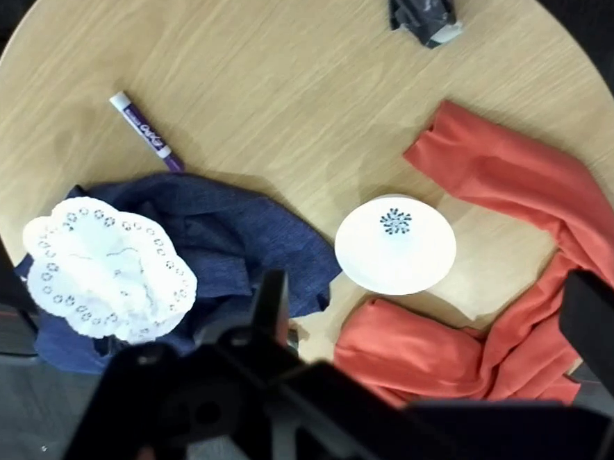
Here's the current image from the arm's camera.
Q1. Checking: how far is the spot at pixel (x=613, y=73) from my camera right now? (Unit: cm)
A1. 129.5

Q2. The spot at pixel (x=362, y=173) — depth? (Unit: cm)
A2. 64.4

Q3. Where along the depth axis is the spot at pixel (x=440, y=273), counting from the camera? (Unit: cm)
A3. 67.3

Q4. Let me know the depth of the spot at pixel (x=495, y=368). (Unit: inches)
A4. 30.1

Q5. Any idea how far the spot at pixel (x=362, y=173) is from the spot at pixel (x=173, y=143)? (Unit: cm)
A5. 24.4

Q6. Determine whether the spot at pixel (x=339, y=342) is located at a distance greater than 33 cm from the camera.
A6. yep

